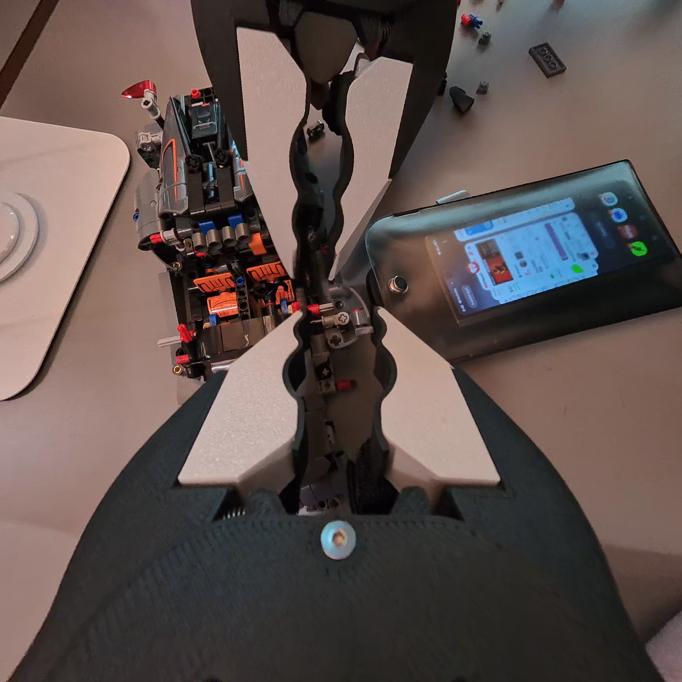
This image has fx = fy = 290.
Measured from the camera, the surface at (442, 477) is 6.3 centimetres away.
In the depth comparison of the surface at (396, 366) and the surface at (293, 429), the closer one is the surface at (293, 429).
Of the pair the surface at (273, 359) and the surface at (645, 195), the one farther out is the surface at (645, 195).
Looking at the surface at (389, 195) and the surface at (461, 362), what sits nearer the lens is the surface at (461, 362).
